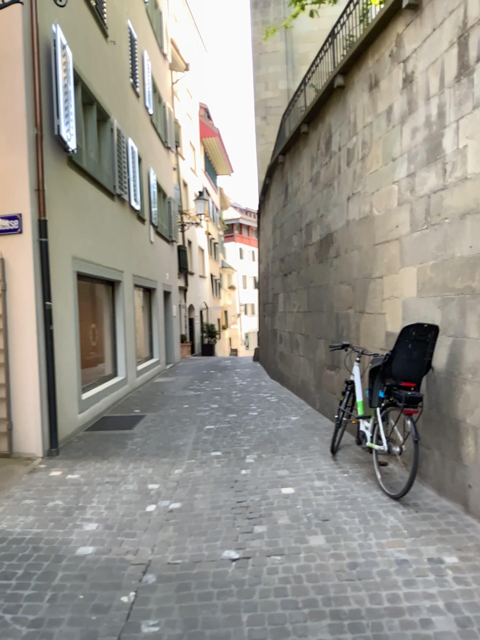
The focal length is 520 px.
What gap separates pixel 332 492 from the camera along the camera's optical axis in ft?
13.4

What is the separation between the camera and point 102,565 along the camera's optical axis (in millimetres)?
3197

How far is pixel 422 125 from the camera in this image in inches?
166

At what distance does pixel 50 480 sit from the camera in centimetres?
460

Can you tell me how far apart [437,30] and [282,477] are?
12.4 feet

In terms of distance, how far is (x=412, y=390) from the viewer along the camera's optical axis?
4004mm

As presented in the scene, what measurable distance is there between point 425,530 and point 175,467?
2.42 metres

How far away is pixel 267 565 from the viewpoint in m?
3.09

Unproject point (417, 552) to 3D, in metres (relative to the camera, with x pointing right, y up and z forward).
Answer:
(1.04, -1.38, 3.10)

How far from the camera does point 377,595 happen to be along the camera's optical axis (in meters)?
2.71

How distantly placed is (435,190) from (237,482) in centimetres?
286

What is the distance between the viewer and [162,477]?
15.4ft

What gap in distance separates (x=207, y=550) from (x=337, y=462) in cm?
184

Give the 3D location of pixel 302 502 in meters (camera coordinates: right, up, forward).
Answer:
(0.46, -1.39, 3.95)

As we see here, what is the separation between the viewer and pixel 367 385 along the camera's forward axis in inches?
180

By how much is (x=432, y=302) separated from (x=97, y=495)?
121 inches

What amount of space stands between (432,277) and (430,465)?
1.46 metres

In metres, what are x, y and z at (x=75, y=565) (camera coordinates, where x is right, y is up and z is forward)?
(-1.01, -1.50, 3.19)
